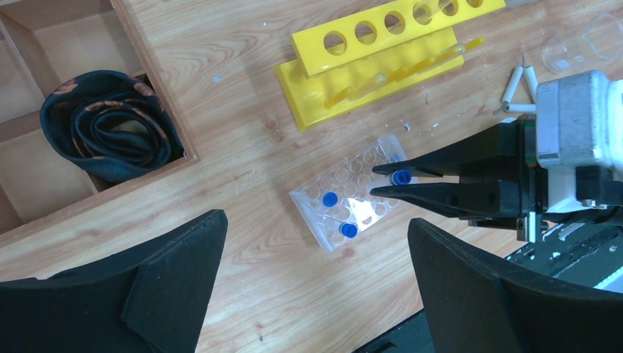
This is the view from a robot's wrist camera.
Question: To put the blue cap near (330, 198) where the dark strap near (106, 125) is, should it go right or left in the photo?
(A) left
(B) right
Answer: (A) left

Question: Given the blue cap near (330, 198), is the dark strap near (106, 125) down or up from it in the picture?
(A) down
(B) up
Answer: (B) up

